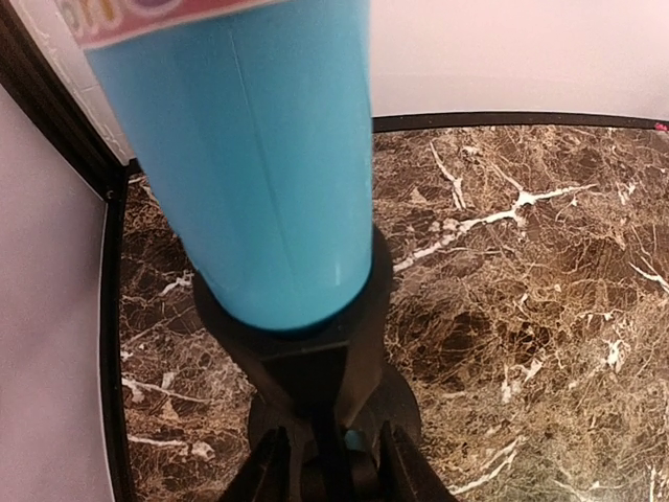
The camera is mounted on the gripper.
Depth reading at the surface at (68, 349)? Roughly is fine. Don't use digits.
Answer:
two hundred thirty-four millimetres
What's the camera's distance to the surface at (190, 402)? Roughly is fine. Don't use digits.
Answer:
two hundred twenty-five millimetres
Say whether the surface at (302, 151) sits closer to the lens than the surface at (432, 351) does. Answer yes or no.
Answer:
yes
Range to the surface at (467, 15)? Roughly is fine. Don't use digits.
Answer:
two hundred thirty millimetres
